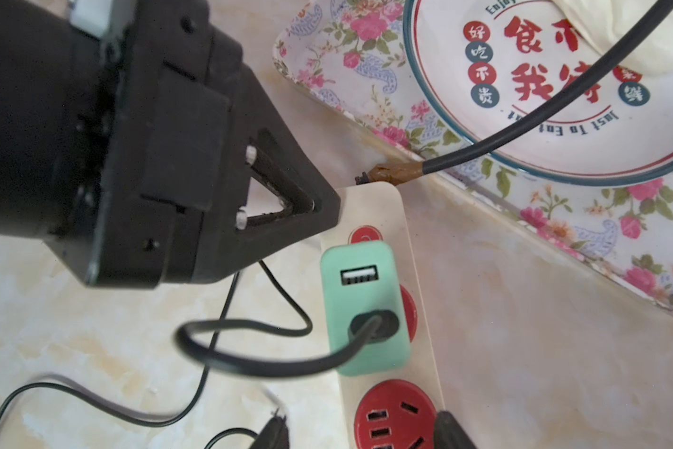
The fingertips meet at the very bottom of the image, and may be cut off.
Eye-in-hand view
Along the gripper's axis, how far is the power strip at <385, 205> ahead of the jaws (cm)? Return JSON. -> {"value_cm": 10}
With respect to the gripper, is the power strip at <385, 205> located on the left or on the right? Return JSON. -> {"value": "right"}
How distant is the green charger at <362, 309> from the gripper fingertips (cm)? Return JSON. -> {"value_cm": 4}
